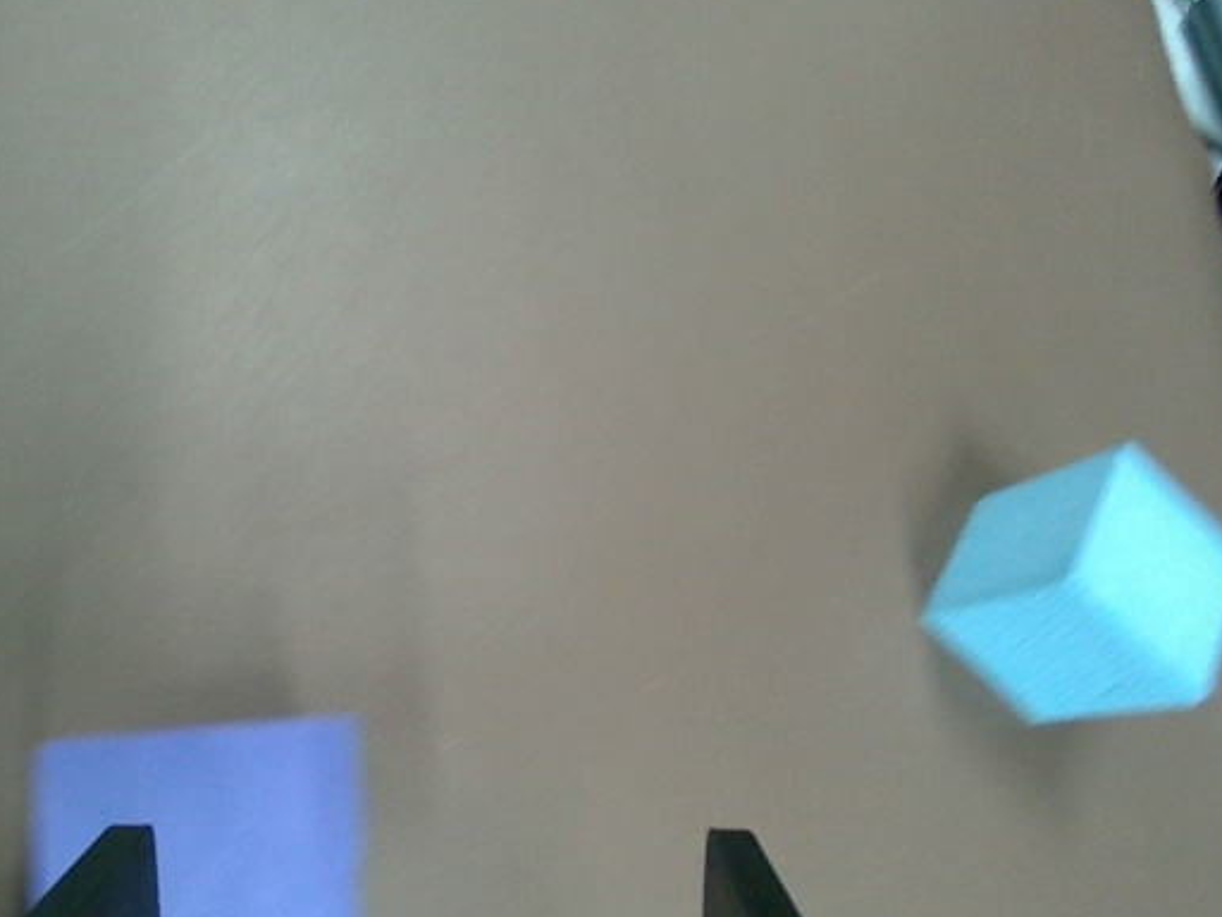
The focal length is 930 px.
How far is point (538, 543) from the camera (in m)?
0.28
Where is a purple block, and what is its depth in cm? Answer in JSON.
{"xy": [251, 805], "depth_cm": 17.7}
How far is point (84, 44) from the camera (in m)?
0.28
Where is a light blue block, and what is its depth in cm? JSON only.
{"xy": [1089, 586], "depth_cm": 27.6}
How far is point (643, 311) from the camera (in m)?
0.32
